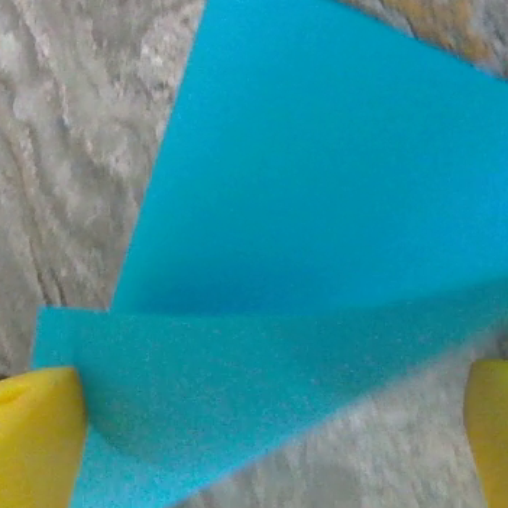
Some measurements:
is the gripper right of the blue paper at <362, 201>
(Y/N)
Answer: N
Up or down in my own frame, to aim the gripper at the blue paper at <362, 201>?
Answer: up
